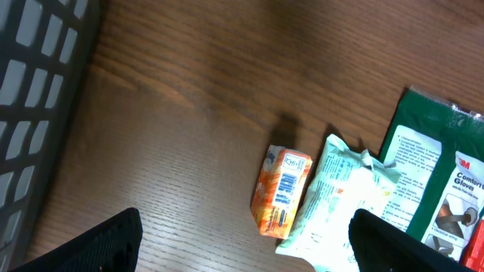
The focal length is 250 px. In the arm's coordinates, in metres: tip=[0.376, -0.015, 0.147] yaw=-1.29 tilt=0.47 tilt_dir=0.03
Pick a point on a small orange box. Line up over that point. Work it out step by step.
Small orange box: at (286, 166)
Going straight down, the gripper lands at: (223, 169)
Gap right in the picture ~ 0.049 m
Gap up in the picture ~ 0.009 m
Picture right, in the arm's axes = (cos(yaw), sin(yaw)) = (cos(-1.29), sin(-1.29)) = (0.277, -0.961)
Picture up, in the arm's axes = (-sin(yaw), cos(yaw)) = (0.961, 0.277)
Move = gap right * picture right + gap up * picture up = 0.049 * (0.277, -0.961) + 0.009 * (0.961, 0.277) = (0.022, -0.045) m
New position = tip + move = (0.376, -0.015) + (0.022, -0.045) = (0.398, -0.060) m
Length of the move = sqrt(0.022**2 + (-0.045)**2) = 0.050 m
Already lined up (within 0.02 m)? 0.050 >= 0.02, so no
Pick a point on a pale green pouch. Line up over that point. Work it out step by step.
Pale green pouch: at (353, 184)
Going straight down, the gripper lands at: (223, 169)
Gap right in the picture ~ 0.122 m
Gap up in the picture ~ -0.012 m
Picture right, in the arm's axes = (cos(yaw), sin(yaw)) = (cos(-1.29), sin(-1.29)) = (0.277, -0.961)
Picture up, in the arm's axes = (-sin(yaw), cos(yaw)) = (0.961, 0.277)
Move = gap right * picture right + gap up * picture up = 0.122 * (0.277, -0.961) + (-0.012) * (0.961, 0.277) = (0.022, -0.121) m
New position = tip + move = (0.376, -0.015) + (0.022, -0.121) = (0.398, -0.136) m
Length of the move = sqrt(0.022**2 + (-0.121)**2) = 0.123 m
Already lined up (within 0.02 m)? 0.123 >= 0.02, so no
